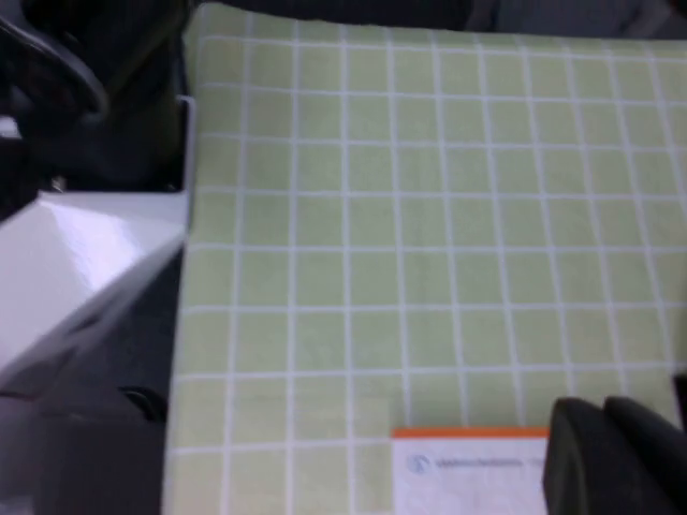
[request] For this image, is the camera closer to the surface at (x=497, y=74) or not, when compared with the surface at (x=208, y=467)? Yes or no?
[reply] No.
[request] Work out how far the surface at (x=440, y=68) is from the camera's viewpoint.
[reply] 57.2 cm.
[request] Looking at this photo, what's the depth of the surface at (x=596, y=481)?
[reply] 8.5 cm.
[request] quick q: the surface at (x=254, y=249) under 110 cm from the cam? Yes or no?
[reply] Yes.
